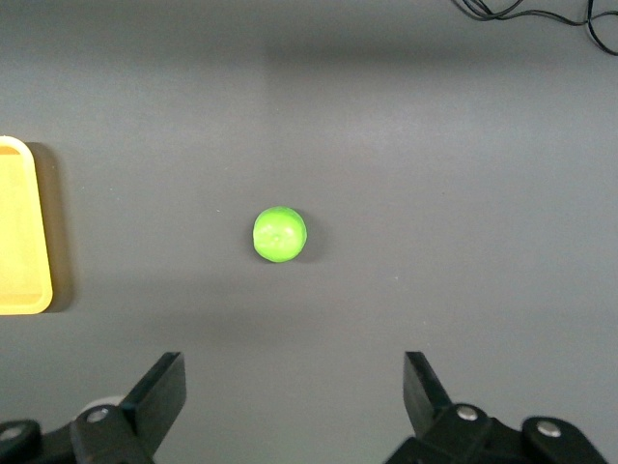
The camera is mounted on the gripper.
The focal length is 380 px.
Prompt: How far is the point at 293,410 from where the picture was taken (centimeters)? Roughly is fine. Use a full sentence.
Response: The point at 293,410 has a depth from the camera of 62 cm.

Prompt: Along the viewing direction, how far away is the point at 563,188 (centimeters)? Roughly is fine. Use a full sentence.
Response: In camera coordinates, the point at 563,188 has a depth of 56 cm.

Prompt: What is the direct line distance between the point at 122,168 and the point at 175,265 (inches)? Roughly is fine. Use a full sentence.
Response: The direct distance between the point at 122,168 and the point at 175,265 works out to 7 in.

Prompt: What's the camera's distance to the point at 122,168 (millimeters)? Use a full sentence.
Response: Relative to the camera, the point at 122,168 sits at a depth of 560 mm.

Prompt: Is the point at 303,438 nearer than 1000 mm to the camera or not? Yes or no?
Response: yes

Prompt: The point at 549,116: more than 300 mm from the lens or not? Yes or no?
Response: yes

